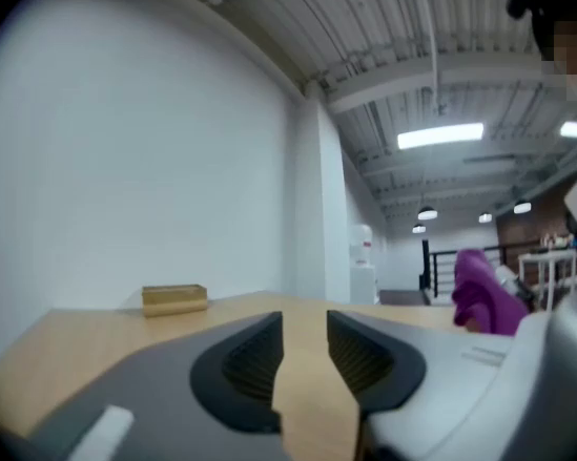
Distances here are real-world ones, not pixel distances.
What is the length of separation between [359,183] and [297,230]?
7.011 ft

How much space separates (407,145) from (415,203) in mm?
2798

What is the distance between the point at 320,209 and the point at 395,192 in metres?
3.548

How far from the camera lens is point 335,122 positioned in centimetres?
144.6

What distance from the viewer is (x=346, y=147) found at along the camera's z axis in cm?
213.9

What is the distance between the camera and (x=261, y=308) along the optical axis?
541 millimetres

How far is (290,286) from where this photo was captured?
1.049 m

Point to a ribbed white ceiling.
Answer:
(396, 32)

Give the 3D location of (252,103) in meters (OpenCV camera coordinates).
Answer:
(-0.243, -0.831, 0.872)

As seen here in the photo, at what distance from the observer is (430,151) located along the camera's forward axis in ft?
6.537

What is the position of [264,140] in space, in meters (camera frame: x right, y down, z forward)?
(-0.161, -0.584, 0.946)

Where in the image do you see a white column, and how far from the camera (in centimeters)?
(317,200), 107.1 centimeters

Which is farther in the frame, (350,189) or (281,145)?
(350,189)

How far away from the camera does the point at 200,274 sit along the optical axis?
62.0cm

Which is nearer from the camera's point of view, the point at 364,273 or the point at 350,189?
the point at 364,273

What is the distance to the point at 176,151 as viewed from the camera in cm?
55.9

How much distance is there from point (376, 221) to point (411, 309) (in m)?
3.466

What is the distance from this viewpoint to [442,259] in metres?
2.382
